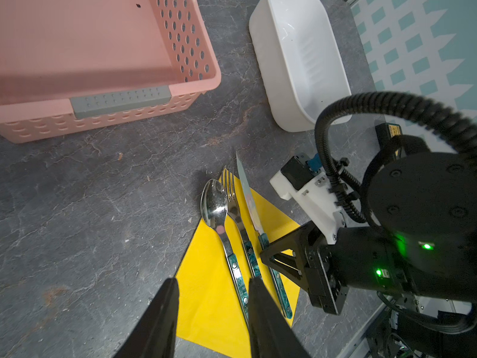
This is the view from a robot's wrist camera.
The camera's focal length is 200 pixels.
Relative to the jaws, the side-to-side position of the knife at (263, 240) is 7.7 centimetres right.
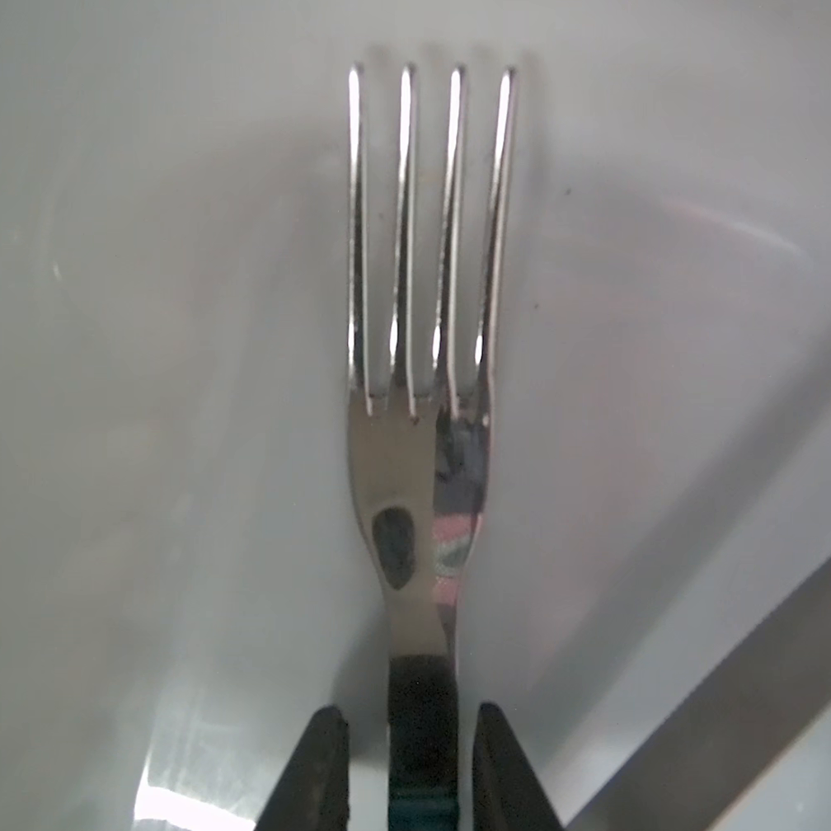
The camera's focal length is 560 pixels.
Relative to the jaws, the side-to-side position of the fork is 0.2 centimetres right.
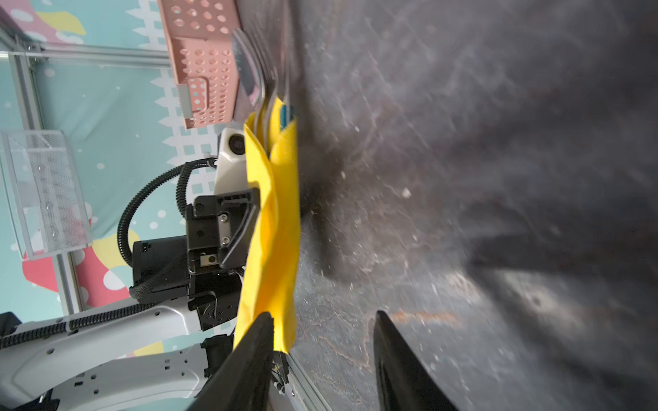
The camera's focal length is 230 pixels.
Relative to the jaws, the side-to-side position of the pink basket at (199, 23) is 13.5 centimetres left.
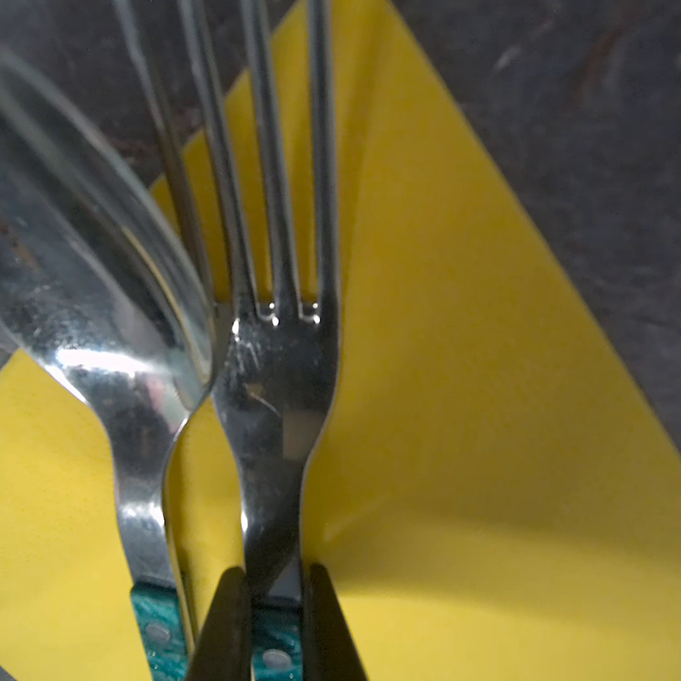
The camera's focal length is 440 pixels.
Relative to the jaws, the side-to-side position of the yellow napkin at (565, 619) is 5.9 centimetres right.
